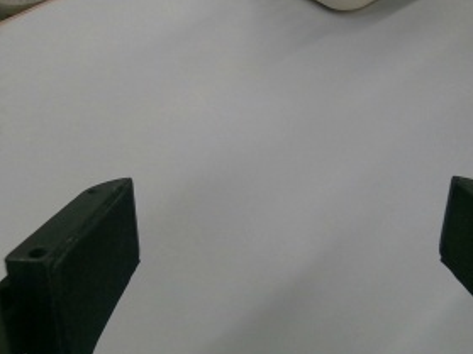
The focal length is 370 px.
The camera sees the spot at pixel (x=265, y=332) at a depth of 14.8 centimeters.
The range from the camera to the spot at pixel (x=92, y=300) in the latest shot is 7.5 centimeters.
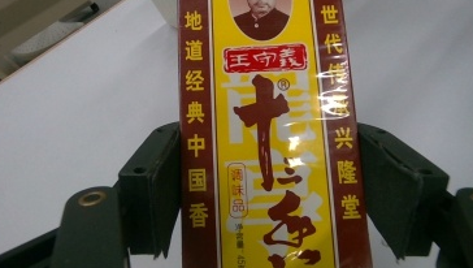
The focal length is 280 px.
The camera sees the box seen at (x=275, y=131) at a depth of 8.3 centimeters.
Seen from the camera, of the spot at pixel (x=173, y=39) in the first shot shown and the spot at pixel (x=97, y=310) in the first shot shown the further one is the spot at pixel (x=173, y=39) in the first shot shown.
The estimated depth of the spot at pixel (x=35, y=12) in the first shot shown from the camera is 36.7 centimeters.
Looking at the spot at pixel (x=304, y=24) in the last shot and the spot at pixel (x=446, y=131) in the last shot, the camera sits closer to the spot at pixel (x=304, y=24) in the last shot.
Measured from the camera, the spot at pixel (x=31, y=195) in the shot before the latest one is 22.0 centimeters away.
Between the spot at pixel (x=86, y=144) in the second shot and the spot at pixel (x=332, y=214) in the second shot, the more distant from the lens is the spot at pixel (x=86, y=144) in the second shot.
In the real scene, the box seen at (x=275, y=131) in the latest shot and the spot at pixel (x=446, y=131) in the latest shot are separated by 13.5 centimeters, point to point.
